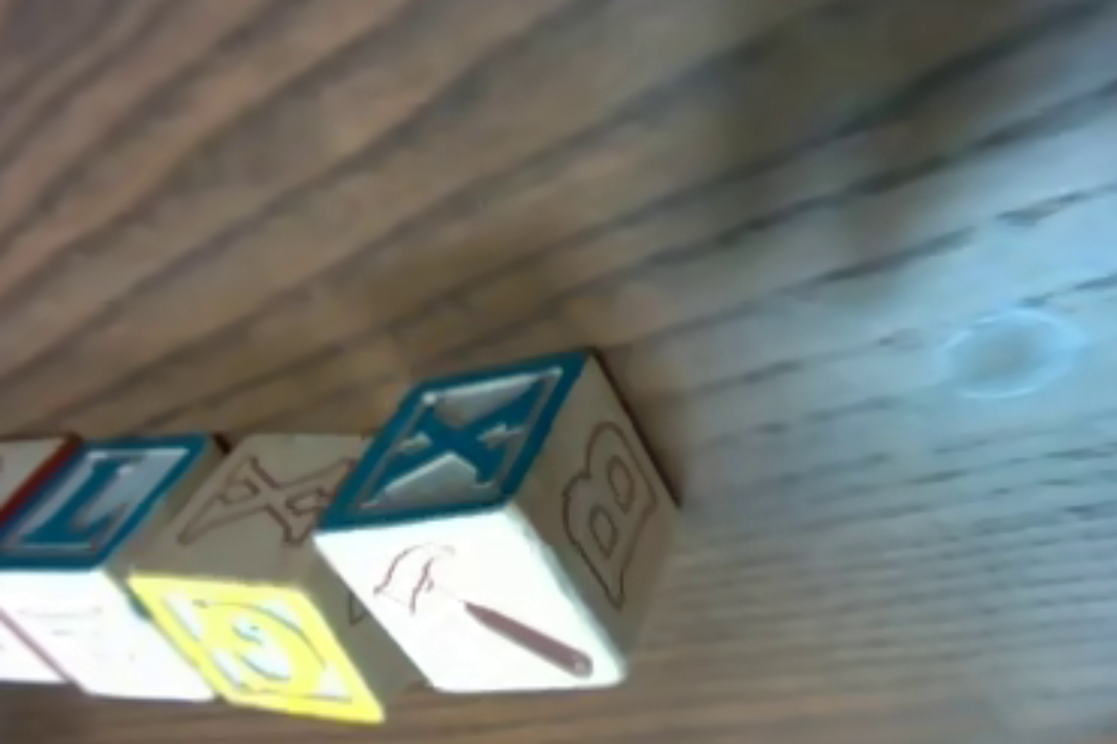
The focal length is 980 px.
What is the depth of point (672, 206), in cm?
10.6
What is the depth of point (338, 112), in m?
0.109
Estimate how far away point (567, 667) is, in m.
0.118
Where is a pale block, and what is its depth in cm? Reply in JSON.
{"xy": [55, 555], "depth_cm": 14.0}
